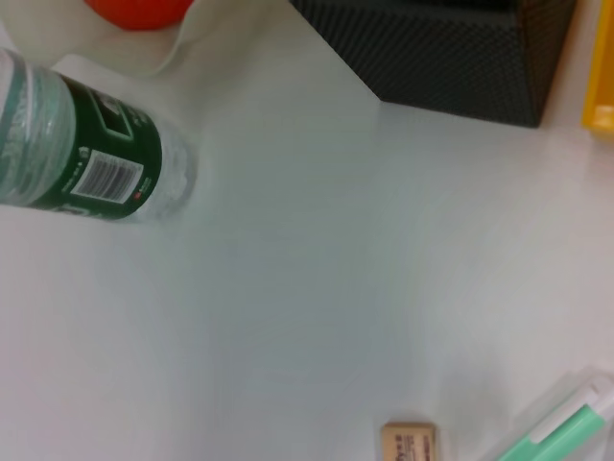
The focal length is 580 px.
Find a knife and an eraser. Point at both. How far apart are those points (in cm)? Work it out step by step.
Knife: at (555, 435), depth ≈ 21.1 cm
Eraser: at (410, 445), depth ≈ 23.2 cm
Gap across the image ≈ 5.0 cm
Depth gap = 23.2 - 21.1 = 2.1 cm
Total distance = √(gap across the image² + depth gap²) = √(5.0² + 2.1²) = 5.4 cm
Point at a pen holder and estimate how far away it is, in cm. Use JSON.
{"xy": [441, 49], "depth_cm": 17.8}
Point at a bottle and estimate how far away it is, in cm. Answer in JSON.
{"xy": [87, 155], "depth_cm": 23.9}
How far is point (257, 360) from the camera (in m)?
0.28
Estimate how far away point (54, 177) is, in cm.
23.1
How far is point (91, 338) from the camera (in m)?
0.32
